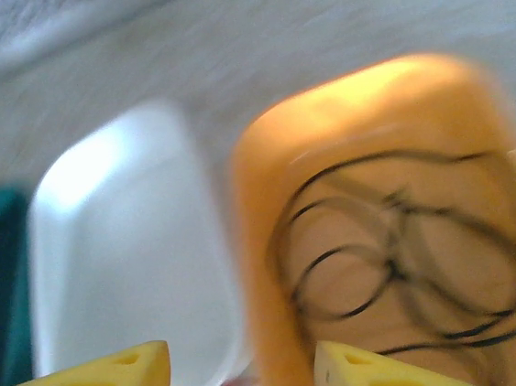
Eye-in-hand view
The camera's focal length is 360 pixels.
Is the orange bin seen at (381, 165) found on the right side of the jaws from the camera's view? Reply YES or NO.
YES

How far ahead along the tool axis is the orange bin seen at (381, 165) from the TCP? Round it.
Approximately 8 inches.

